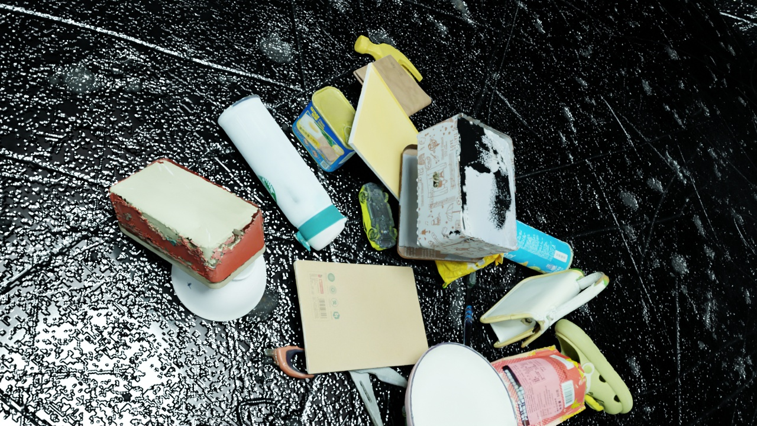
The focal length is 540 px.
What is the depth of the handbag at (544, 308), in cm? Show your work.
Endpoints: (494, 347), (600, 272)
Real span ≈ 20.2 cm
Span in the image = √((600 − 494)² + (347 − 272)²) = 130 px
Depth = focal length × real span ÷ span in the image = 540 × 20.2 ÷ 130 = 83.9 cm
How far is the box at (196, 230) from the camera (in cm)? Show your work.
Endpoints: (121, 180), (253, 261)
Real span ≈ 17.2 cm
Span in the image = √((253 − 121)² + (261 − 180)²) = 155 px
Depth = focal length × real span ÷ span in the image = 540 × 17.2 ÷ 155 = 59.9 cm
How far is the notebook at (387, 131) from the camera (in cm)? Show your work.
Endpoints: (371, 64), (397, 199)
Real span ≈ 21.1 cm
Span in the image = √((397 − 371)² + (199 − 64)²) = 137 px
Depth = focal length × real span ÷ span in the image = 540 × 21.1 ÷ 137 = 83.2 cm
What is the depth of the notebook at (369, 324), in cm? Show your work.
Endpoints: (300, 317), (422, 317)
Real span ≈ 16.7 cm
Span in the image = 422 − 300 = 122 px
Depth = focal length × real span ÷ span in the image = 540 × 16.7 ÷ 122 = 73.9 cm
